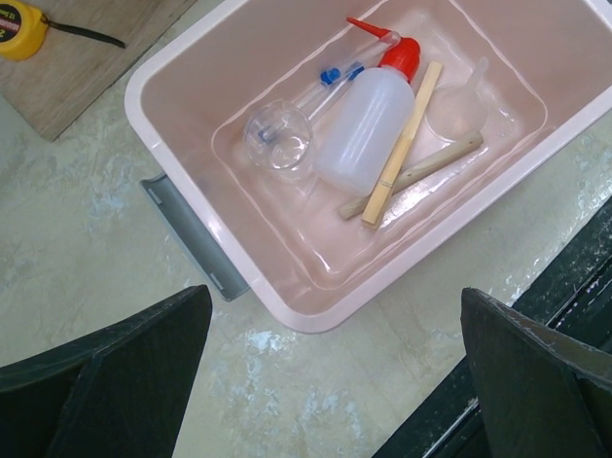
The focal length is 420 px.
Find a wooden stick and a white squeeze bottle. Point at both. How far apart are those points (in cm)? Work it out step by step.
Wooden stick: at (381, 193), depth ~ 37.4 cm
White squeeze bottle: at (376, 110), depth ~ 36.2 cm
Difference in the image plane ~ 7.1 cm
Depth difference = 37.4 - 36.2 = 1.2 cm
Distance = sqrt(difference in the image plane**2 + depth difference**2) = sqrt(7.1**2 + 1.2**2) = 7.2 cm
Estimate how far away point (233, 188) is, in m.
0.365
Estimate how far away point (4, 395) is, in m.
0.061
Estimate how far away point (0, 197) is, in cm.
42.5
